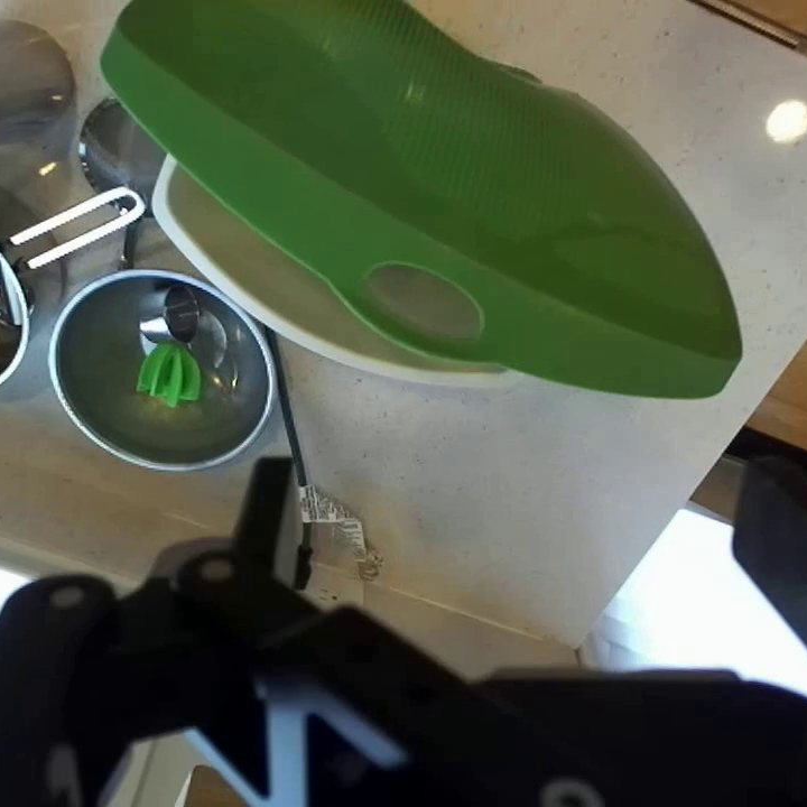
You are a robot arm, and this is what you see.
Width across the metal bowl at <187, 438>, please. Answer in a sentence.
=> It's about 193 mm across.
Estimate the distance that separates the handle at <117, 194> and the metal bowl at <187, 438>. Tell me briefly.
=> About 256 mm apart.
